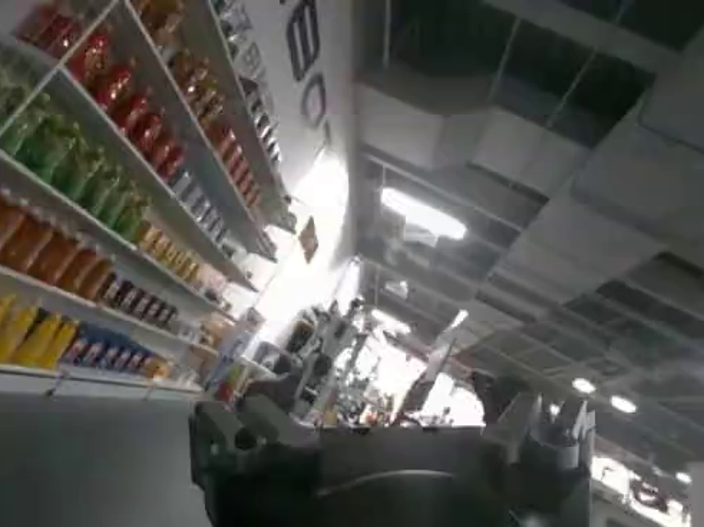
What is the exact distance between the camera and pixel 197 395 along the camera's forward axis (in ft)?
14.749

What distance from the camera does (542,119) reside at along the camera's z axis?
4.503 m

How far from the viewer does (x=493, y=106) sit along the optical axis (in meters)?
4.656

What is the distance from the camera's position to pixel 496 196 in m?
6.156
